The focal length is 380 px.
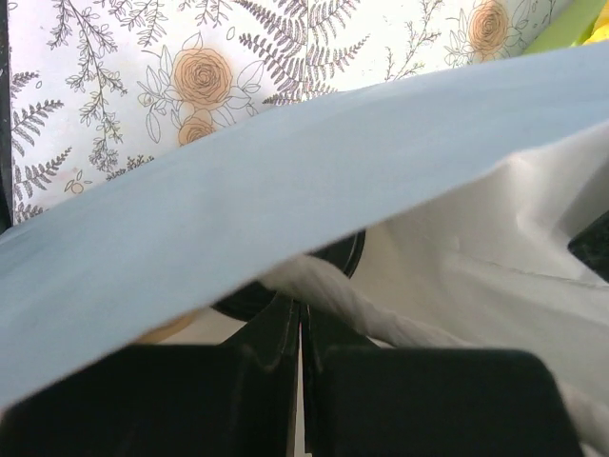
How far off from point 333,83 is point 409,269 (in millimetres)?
156

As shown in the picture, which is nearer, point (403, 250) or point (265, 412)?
point (265, 412)

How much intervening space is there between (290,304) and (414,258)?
0.21 m

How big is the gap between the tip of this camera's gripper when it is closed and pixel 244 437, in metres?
0.11

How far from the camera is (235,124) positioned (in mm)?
275

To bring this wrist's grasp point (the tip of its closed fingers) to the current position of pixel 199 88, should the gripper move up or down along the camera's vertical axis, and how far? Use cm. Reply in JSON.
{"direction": "up", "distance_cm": 12.0}

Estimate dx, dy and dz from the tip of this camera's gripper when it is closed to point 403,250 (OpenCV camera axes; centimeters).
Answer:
(7.9, -0.5, 14.3)

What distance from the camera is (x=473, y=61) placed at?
1.026 feet

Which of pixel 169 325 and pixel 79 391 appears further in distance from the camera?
pixel 169 325

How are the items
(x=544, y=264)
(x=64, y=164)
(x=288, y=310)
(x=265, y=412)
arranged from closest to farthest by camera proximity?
(x=265, y=412) → (x=288, y=310) → (x=64, y=164) → (x=544, y=264)

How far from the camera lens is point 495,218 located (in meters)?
0.28

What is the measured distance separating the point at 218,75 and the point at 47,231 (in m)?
0.15

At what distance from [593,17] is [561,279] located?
0.575ft

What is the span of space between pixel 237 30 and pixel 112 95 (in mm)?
95

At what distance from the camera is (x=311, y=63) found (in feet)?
0.91

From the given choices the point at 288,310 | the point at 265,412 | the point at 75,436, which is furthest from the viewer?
the point at 288,310

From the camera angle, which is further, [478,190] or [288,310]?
[478,190]

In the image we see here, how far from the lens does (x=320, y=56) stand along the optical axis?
0.28m

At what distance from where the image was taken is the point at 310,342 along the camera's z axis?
0.269 feet

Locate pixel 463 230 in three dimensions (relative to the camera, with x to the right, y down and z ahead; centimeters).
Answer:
(12.0, -0.1, 28.1)

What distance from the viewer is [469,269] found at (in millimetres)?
286

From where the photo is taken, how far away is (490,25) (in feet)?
1.01

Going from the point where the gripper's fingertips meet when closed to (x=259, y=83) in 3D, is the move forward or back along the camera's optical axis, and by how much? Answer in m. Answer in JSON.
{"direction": "forward", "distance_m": 0.122}

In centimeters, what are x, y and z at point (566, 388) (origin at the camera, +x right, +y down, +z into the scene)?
(18.5, 11.1, 26.2)

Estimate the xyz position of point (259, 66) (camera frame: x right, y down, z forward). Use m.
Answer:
(-0.033, -0.119, 0.267)

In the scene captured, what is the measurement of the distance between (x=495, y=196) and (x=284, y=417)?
0.851ft

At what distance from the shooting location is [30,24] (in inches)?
8.76
